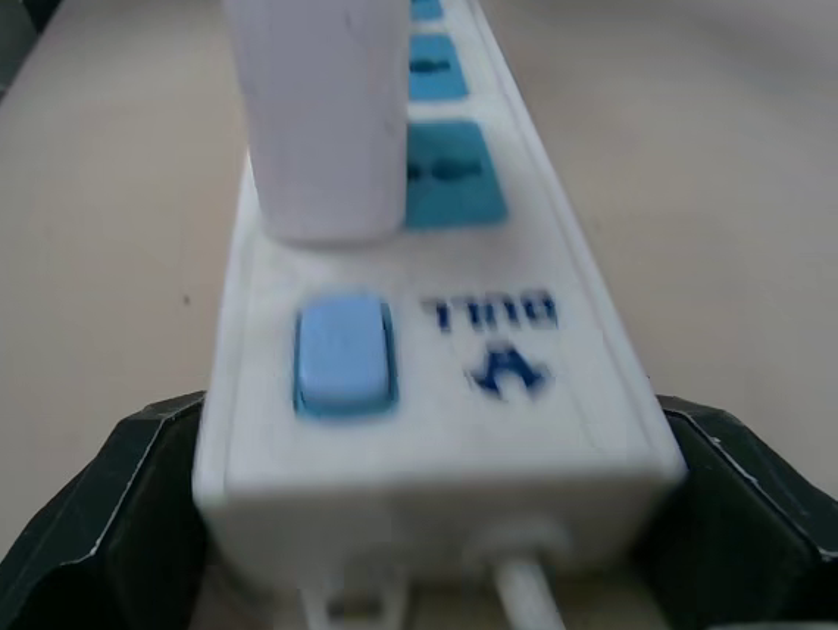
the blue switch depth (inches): 3
